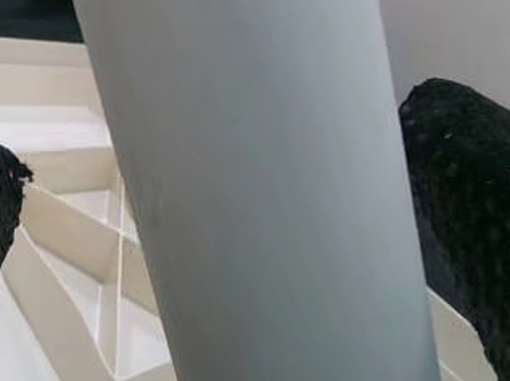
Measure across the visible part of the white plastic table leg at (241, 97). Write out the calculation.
Real size ~ 3.6 cm
Endpoints: (106, 120), (390, 73)
Size in the image = sqrt((390 - 106)**2 + (120 - 73)**2) = 288 px
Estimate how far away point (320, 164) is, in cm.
7.1
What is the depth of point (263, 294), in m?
0.073
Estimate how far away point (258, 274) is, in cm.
7.3
